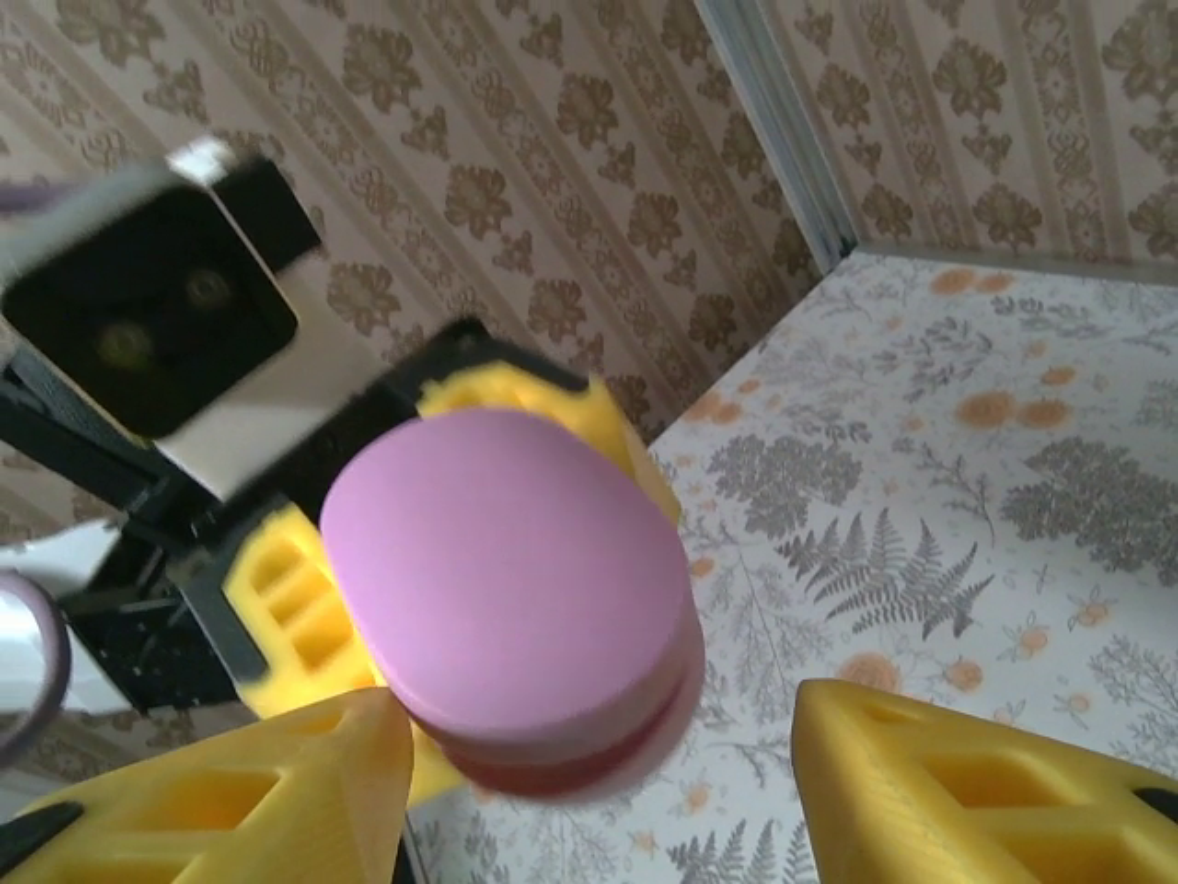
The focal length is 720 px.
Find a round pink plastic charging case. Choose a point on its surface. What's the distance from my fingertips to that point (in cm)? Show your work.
Where the fingertips would meet: at (603, 715), depth ≈ 9.3 cm
Round pink plastic charging case: at (512, 579), depth ≈ 9.0 cm
Forward = object depth - fingertip depth = 9.0 - 9.3 = -0.3 cm
Right of the fingertips ≈ -1.1 cm
Down from the fingertips ≈ -1.8 cm
Straight-line distance = √(forward² + right² + down²) = √((-0.3)² + (-1.1)² + (-1.8)²) = 2.1 cm
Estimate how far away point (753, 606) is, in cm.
54.1
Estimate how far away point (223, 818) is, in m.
0.072
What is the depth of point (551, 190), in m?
0.710
